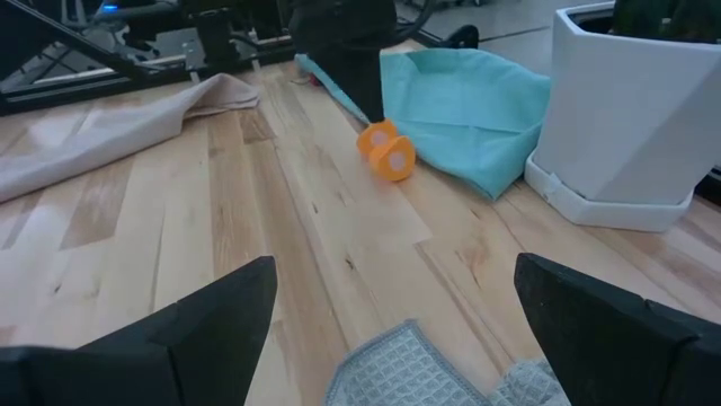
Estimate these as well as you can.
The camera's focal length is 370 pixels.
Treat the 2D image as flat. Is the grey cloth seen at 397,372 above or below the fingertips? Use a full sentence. In the 2D image, the grey cloth seen at 397,372 is below the fingertips.
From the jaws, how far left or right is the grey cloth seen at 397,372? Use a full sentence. The lateral shift required before the jaws line up with the grey cloth seen at 397,372 is 0.9 cm to the right.
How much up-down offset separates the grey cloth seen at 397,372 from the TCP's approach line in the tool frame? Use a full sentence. In the gripper's frame, the grey cloth seen at 397,372 sits relative to its pointing line, up or down, at 10.2 cm down.
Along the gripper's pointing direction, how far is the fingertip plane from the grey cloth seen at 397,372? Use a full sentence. Looking down the gripper's axis, the fingertips are behind the grey cloth seen at 397,372 by 6.0 cm.
